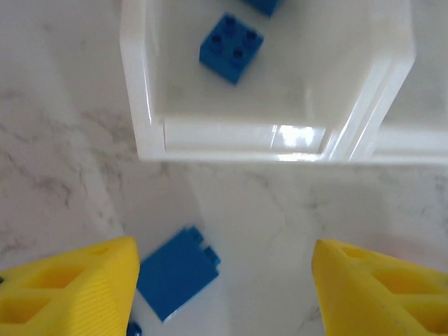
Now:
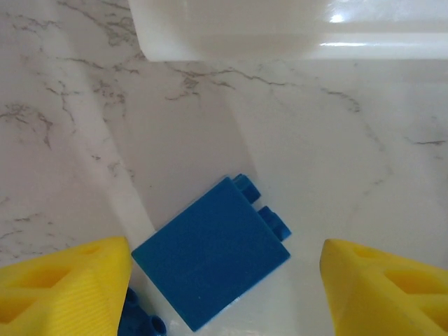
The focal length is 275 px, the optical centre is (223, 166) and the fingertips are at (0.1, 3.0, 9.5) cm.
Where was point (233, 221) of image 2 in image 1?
[187, 254]
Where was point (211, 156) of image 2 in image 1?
[175, 213]
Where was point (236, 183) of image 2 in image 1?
[189, 232]
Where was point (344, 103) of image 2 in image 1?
[259, 181]
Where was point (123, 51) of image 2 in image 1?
[122, 147]
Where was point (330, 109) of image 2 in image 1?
[250, 185]
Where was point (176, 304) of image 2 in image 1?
[152, 304]
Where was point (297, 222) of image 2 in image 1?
[230, 254]
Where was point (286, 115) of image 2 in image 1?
[224, 188]
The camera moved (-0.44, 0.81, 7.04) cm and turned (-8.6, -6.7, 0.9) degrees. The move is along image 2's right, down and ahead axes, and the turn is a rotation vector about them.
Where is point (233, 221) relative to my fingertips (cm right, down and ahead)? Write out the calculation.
Same point in image 1: (187, 254)
Lens distortion: small
With the camera's turn undone = (187, 254) rotated by (8.6, 6.7, -0.9) degrees = (221, 210)
Shift in x = 221 - 233 = -12 px
Pixels from centre = 221 - 223 = -2 px
Depth = (focal length · move right - pixels from centre · move ahead) / shift = (275 · (-0.44) - (-2) · 7.04) / (-12) = (-121 - (-14.08)) / (-12) = -106.92 / (-12) = 8.9 cm
Right of the camera = (x - centre x) · depth / focal length = (233 - 223) · 8.9 / 275 = 0.3 cm
Down from the camera = (y - centre y) · depth / focal length = (221 - 166) · 8.9 / 275 = 1.8 cm
From the fingertips = (right, down, depth) - fingertips = (0.3, 1.8, 8.9) - (0.1, 3.0, 9.5) = (0.2, -1.2, -0.6) cm
Between the fingers? maybe
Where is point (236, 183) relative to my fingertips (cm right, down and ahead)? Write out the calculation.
Same point in image 1: (189, 232)
Lens distortion: small
With the camera's turn undone = (189, 232) rotated by (8.6, 6.7, -0.9) degrees = (222, 189)
Shift in x = 222 - 236 = -14 px
Pixels from centre = 222 - 223 = -1 px
Depth = (focal length · move right - pixels from centre · move ahead) / shift = (275 · (-0.44) - (-1) · 7.04) / (-14) = (-121 - (-7.04)) / (-14) = -113.96 / (-14) = 8.1 cm
Right of the camera = (x - centre x) · depth / focal length = (236 - 223) · 8.1 / 275 = 0.4 cm
Down from the camera = (y - centre y) · depth / focal length = (183 - 166) · 8.1 / 275 = 0.5 cm
From the fingertips = (right, down, depth) - fingertips = (0.4, 0.5, 8.1) - (0.1, 3.0, 9.5) = (0.3, -2.5, -1.4) cm
Between the fingers? no
